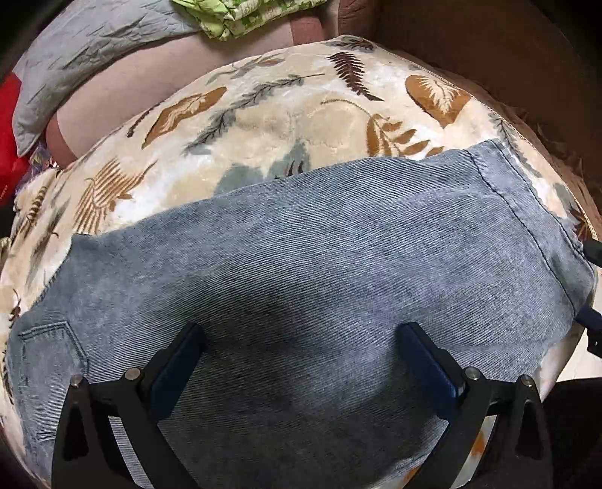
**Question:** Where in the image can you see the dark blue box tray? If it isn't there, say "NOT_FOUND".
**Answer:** NOT_FOUND

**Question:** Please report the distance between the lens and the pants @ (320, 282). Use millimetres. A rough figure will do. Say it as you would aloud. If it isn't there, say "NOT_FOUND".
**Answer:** one hundred twelve millimetres

